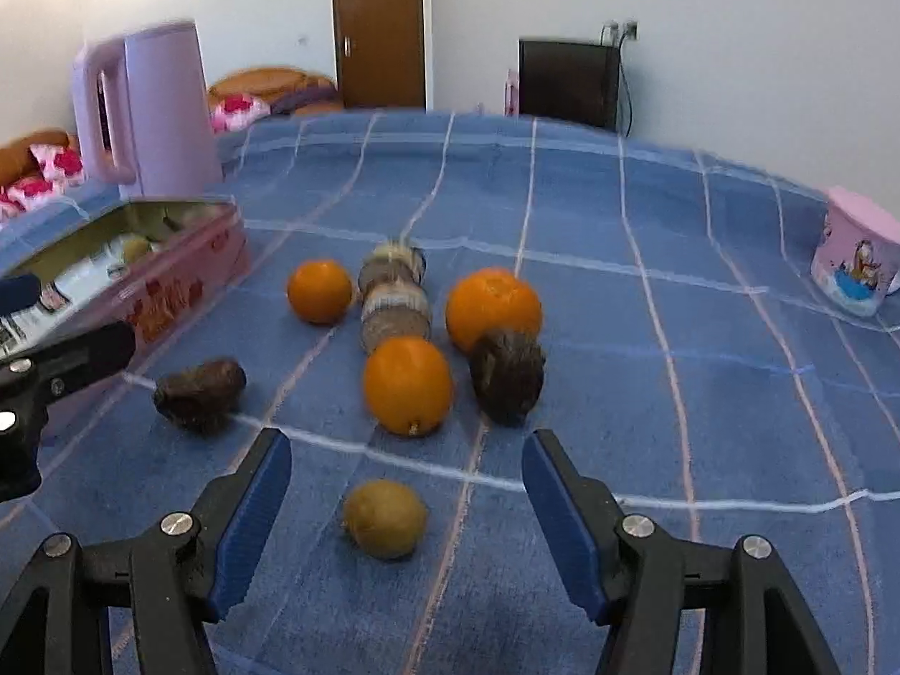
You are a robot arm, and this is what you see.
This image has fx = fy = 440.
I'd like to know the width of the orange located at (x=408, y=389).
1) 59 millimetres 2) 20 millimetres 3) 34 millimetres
3)
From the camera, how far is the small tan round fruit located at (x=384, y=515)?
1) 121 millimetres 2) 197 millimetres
1)
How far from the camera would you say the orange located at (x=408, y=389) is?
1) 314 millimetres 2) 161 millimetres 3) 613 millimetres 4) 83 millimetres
2)
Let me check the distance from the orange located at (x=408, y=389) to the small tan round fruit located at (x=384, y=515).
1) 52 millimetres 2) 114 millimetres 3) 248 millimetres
1)
